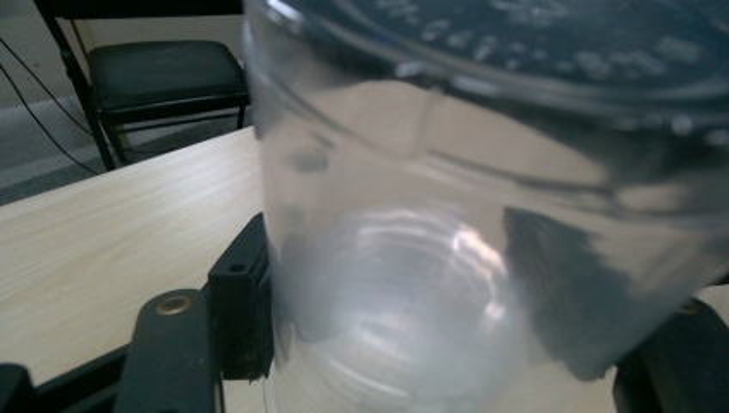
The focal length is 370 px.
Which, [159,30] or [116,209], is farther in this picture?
[159,30]

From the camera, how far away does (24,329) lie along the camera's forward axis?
0.239 m

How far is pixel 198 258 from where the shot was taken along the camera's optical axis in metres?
0.296

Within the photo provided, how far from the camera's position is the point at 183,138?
54.06 inches

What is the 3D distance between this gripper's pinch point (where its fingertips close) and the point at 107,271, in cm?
26.4

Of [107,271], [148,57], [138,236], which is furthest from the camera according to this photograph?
[148,57]

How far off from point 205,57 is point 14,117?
57.0cm

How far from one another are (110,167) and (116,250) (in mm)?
846

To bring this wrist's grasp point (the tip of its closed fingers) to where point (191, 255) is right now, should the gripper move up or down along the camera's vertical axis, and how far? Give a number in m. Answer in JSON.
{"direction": "down", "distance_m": 0.031}

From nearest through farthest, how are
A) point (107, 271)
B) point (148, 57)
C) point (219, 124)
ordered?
point (107, 271), point (148, 57), point (219, 124)

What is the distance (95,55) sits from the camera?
1.024 m

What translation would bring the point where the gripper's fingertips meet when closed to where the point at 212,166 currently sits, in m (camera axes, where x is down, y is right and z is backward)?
(-0.049, -0.166, -0.270)

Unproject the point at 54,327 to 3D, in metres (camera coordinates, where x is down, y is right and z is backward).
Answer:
(0.079, -0.203, -0.242)

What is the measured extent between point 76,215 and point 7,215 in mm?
51

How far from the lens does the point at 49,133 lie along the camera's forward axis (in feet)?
3.725

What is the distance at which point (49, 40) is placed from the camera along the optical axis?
1032mm

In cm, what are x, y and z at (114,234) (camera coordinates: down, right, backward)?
(2.3, -20.5, -30.3)

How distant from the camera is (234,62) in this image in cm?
111.0

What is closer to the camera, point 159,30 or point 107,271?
point 107,271

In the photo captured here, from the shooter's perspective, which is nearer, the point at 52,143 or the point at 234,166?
the point at 234,166

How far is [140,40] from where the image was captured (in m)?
1.178

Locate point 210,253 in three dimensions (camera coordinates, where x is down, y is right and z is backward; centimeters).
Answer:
(3.8, -12.5, -30.1)

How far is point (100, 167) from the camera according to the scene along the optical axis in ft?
4.077

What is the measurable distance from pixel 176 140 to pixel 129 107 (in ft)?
1.628

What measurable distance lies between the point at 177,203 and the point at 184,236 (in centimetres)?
4.3

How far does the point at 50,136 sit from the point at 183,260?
3.968 ft
